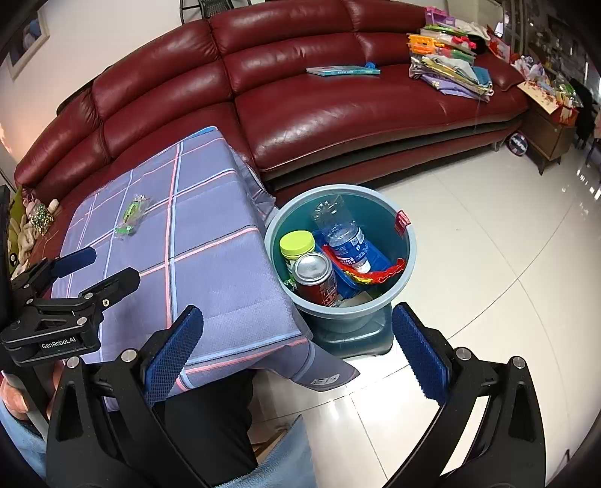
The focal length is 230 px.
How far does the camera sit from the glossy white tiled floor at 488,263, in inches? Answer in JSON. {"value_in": 26.3}
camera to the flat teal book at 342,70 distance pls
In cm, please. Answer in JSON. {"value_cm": 75.7}
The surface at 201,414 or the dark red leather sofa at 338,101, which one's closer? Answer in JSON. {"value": "surface at 201,414"}
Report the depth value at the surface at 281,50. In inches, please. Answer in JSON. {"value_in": 31.9}
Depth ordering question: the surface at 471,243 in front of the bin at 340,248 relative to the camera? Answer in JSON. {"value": false}
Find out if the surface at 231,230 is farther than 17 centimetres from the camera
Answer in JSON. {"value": true}
